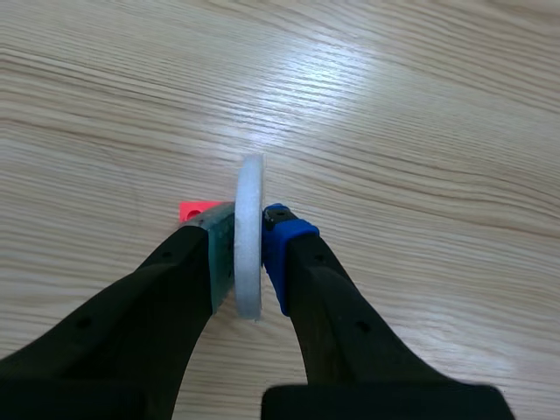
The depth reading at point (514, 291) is 226 millimeters.
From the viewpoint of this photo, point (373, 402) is 42 millimeters away.
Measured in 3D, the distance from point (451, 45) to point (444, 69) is 18 millimeters.
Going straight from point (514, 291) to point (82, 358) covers 256 millimeters.
